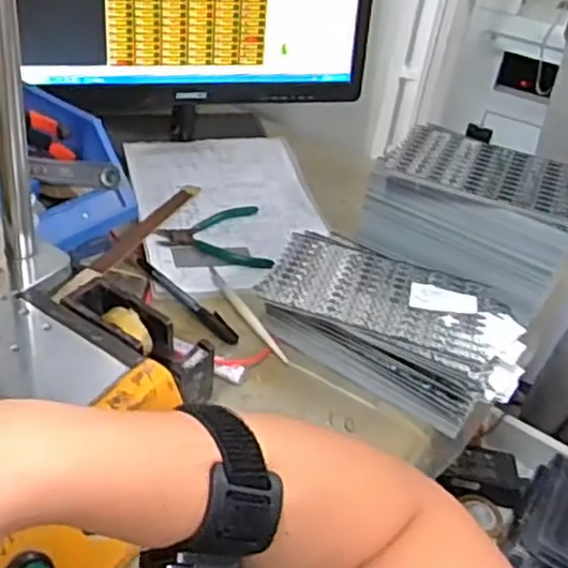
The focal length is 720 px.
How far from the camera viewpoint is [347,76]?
904mm

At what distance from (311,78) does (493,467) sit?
1.642ft

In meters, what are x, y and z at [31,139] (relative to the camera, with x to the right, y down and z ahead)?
(-0.282, -0.162, 0.766)

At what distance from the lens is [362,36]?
2.938 feet

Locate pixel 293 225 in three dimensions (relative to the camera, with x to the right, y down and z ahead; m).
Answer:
(0.008, -0.069, 0.823)

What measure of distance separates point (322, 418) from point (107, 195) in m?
0.322

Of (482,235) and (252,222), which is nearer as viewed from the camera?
(482,235)

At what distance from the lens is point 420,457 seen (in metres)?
0.599

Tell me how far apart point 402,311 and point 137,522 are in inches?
16.19

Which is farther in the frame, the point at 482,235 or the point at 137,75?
the point at 137,75

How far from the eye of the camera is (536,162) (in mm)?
735

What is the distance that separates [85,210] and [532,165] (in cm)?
44.9

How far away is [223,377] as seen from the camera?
61.5cm

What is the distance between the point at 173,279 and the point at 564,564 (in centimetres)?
43.7

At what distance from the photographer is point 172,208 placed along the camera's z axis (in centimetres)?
80.7

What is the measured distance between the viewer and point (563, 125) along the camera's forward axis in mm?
1061

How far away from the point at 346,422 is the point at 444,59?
737mm

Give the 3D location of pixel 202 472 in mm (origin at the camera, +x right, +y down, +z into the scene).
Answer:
(-34, 75, 295)

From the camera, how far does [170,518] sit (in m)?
0.283

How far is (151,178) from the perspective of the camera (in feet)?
2.781
